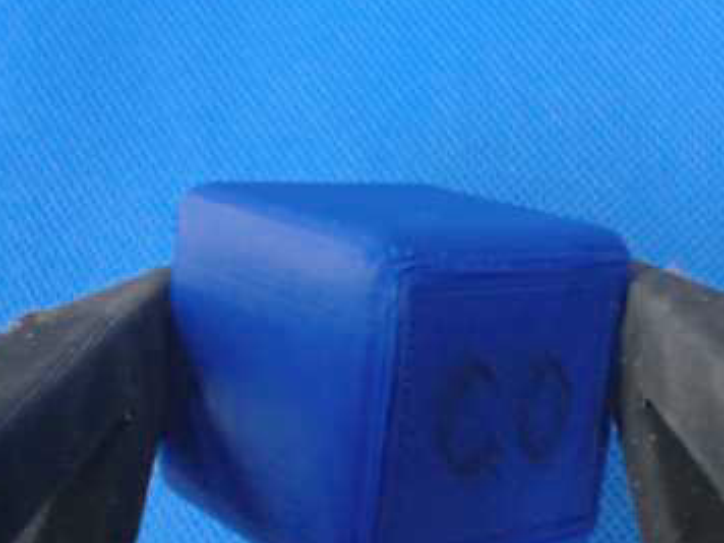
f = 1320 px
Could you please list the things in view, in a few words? Blue block, dark gripper fingers, blue textured background
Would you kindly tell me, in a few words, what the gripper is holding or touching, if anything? A blue block
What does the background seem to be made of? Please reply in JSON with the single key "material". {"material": "woven-looking fabric"}
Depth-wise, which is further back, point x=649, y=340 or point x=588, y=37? Point x=588, y=37
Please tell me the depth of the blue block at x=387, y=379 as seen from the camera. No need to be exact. Roughly 5 in
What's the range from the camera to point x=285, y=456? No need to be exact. Roughly 5 in
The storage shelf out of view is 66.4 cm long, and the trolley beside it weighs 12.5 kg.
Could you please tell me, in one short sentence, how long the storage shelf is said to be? The storage shelf is 66.4 cm long.
